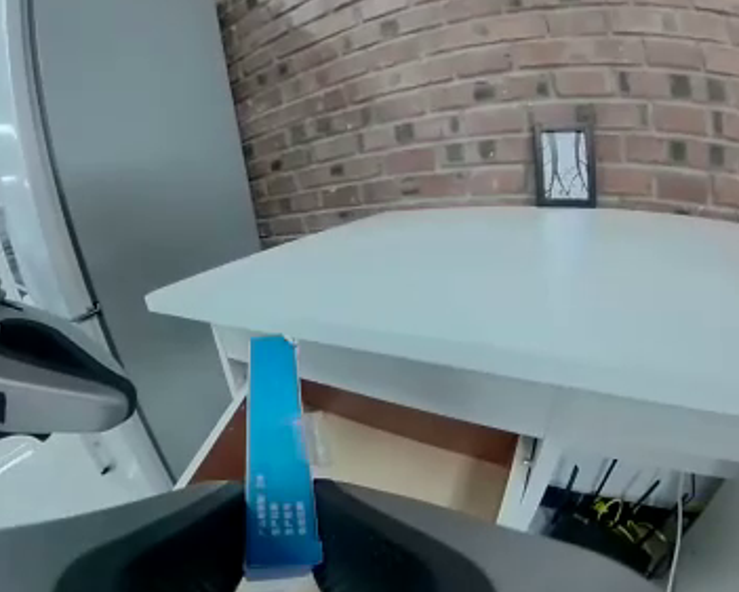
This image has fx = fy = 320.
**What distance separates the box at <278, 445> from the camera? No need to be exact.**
The box at <278, 445> sits about 0.10 m away.

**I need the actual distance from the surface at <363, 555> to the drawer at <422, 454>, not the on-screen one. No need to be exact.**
It comes to 0.30 m.

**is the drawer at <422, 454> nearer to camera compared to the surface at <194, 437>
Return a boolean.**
true

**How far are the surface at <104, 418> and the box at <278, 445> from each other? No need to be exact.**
Roughly 0.10 m in a straight line.

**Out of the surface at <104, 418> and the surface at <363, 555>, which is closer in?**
The surface at <363, 555>, by the look of it.

